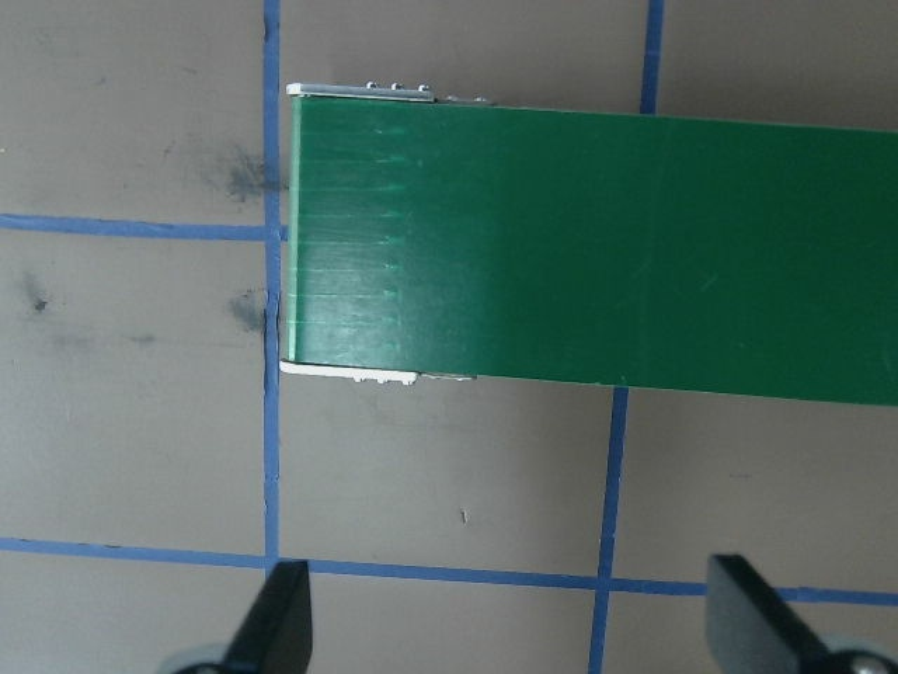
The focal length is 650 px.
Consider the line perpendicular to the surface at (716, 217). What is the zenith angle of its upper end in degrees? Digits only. 1
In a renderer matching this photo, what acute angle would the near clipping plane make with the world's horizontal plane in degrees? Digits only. 10
